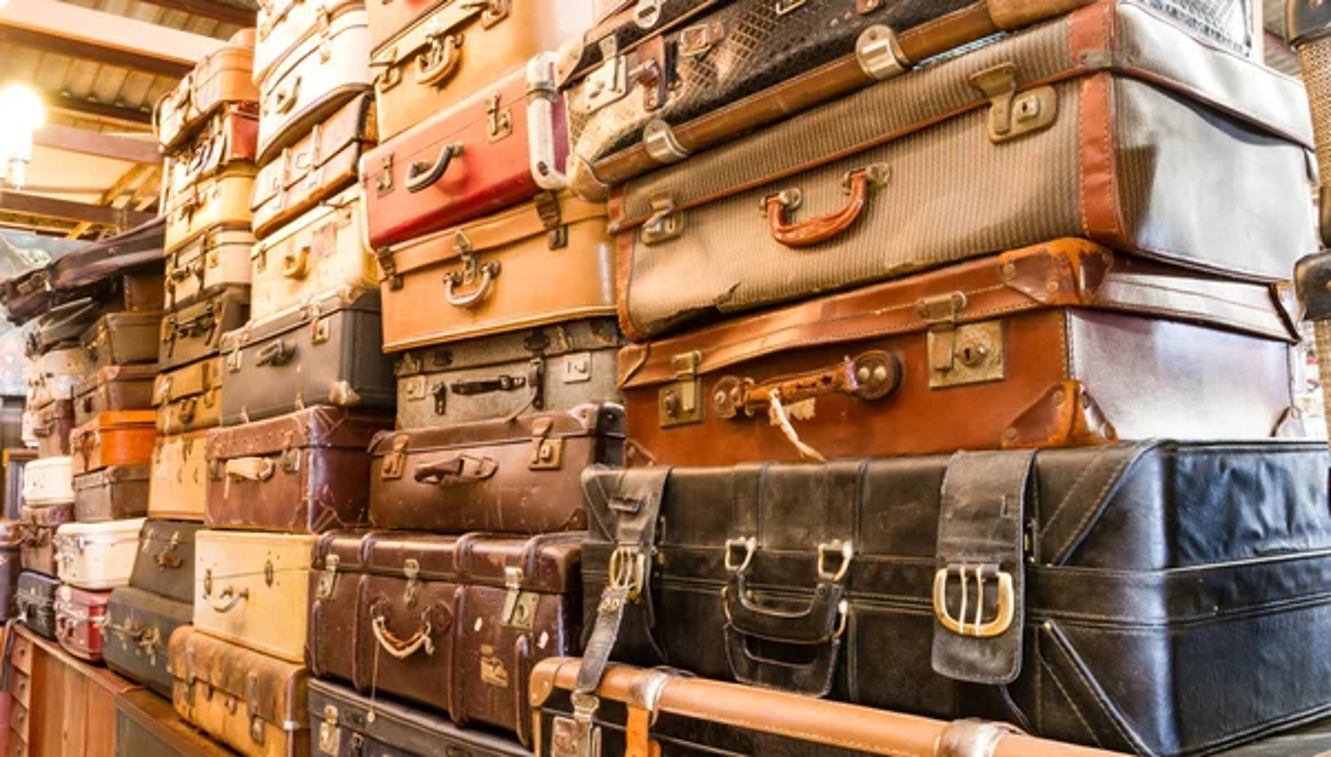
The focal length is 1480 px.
Of the cream colored suitcase located at (253, 589) and the beige canvas suitcase located at (500, 274), which has the smaller depth? Answer in JSON.
Answer:
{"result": "beige canvas suitcase"}
Quick one: depth of the suitcase lid located at (959, 307)? (Unit: metres) Answer in JSON.
Answer:
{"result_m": 1.67}
Okay, the point at (679, 298) versus the red suitcase located at (469, 158): which one's closer to the camera? Answer in JSON.
Answer:
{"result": "point at (679, 298)"}
Is the distance from the camera to the point at (498, 587) smaller than the distance from the camera to the brown leather suitcase located at (972, 367)? Answer in JSON.
Answer:
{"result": false}
